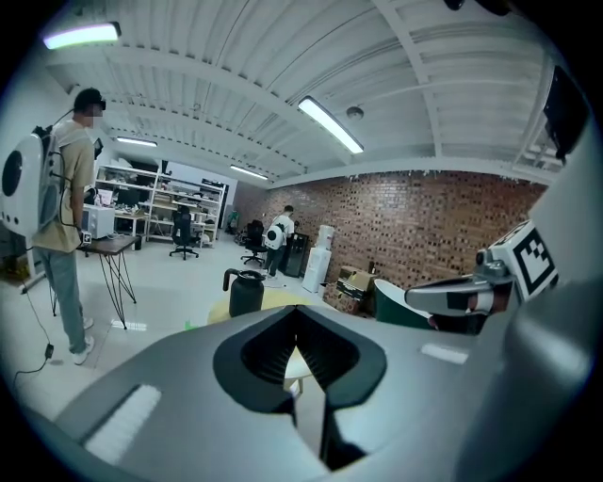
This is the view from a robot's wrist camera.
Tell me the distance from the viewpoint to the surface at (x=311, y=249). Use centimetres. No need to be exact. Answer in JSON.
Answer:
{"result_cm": 271}
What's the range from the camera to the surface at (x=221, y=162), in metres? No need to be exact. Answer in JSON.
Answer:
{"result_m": 3.92}
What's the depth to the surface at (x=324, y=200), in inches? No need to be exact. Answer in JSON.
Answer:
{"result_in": 123}
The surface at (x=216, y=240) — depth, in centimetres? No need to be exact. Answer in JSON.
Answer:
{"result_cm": 502}
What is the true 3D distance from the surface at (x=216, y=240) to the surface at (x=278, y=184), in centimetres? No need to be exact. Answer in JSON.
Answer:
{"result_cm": 317}
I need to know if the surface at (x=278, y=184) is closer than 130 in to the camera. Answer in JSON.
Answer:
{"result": false}
